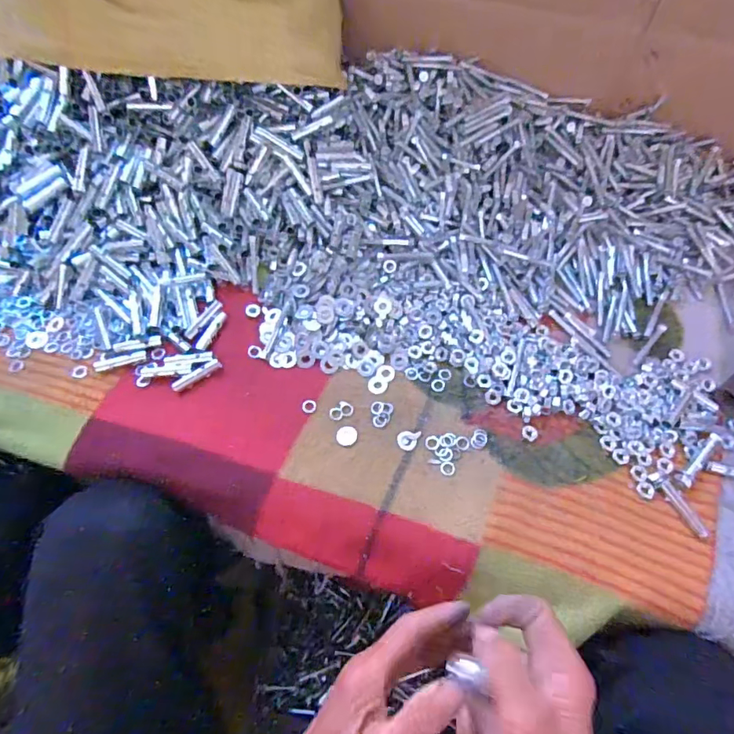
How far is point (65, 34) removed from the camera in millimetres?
472

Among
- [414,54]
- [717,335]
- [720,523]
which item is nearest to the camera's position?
[720,523]

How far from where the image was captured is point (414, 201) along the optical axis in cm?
49.8

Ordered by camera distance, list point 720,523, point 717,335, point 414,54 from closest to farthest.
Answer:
point 720,523, point 717,335, point 414,54

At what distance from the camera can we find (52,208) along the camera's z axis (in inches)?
18.91

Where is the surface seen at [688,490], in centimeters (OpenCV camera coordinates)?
(26.1, 10.0, 38.2)

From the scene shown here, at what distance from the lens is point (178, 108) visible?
1.555 ft

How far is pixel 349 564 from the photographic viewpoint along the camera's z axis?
0.40 metres

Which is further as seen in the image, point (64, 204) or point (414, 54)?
point (414, 54)

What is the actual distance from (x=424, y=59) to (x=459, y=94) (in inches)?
2.15

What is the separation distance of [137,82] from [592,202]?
47.0 cm

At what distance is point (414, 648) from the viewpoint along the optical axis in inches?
11.62

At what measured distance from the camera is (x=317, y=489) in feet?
1.32

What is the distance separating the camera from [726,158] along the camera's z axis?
535 millimetres

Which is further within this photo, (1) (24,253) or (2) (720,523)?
(1) (24,253)

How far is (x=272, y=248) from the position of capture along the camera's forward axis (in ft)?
1.63

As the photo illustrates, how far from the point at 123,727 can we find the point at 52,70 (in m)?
0.58

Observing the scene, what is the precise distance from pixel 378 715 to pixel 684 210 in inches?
21.03

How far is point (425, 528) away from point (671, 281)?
1.145 ft

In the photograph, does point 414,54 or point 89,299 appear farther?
point 414,54

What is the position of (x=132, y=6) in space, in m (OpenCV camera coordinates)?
(-0.213, -0.330, 0.456)

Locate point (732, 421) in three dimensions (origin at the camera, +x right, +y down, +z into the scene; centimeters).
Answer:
(32.4, 4.8, 41.2)

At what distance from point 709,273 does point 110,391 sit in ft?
1.94
